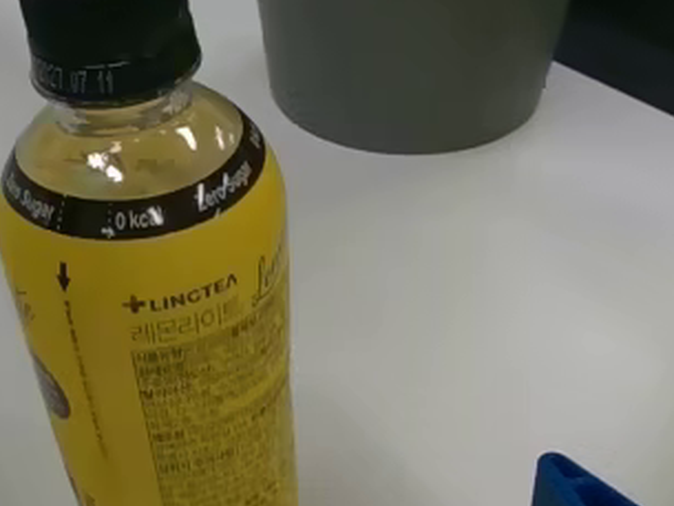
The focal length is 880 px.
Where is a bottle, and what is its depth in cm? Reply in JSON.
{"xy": [144, 246], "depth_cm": 16.1}
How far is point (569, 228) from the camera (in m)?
0.40
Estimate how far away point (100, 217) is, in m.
0.16
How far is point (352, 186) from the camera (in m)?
0.44
